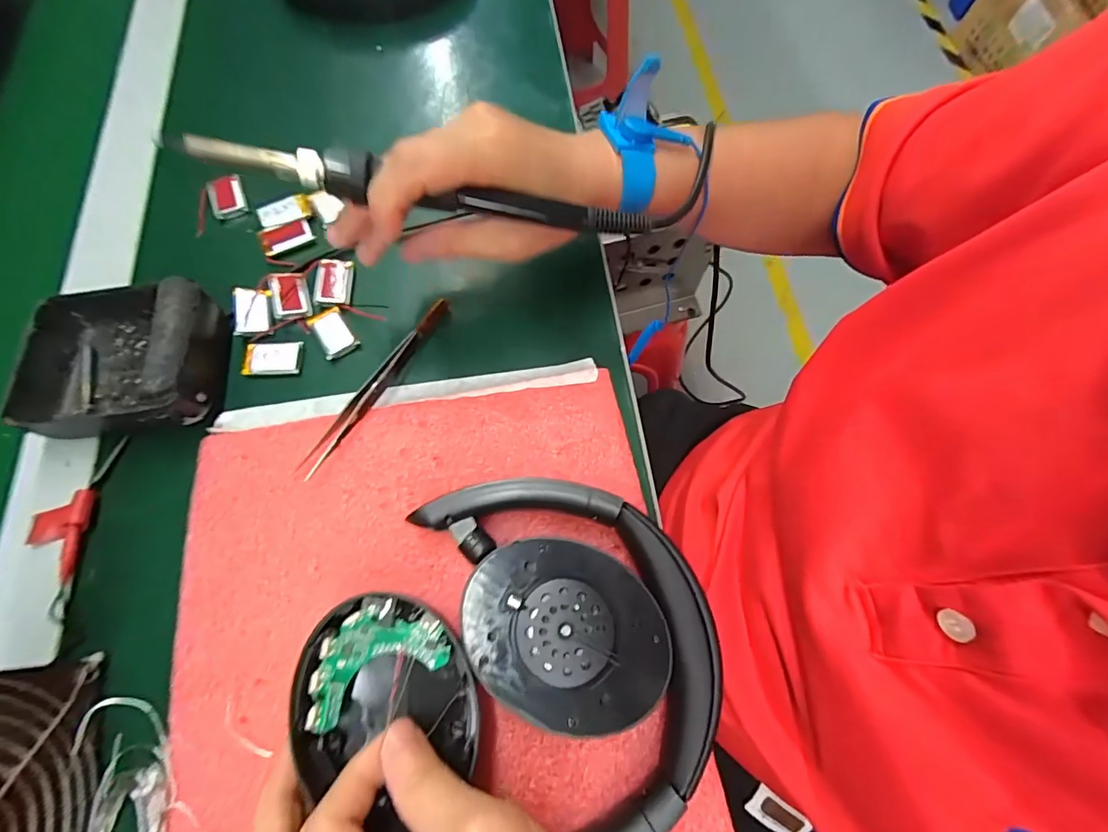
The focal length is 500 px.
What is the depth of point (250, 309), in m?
0.294
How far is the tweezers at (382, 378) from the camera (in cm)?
27.5
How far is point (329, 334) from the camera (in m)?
0.292
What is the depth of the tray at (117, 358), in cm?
26.7
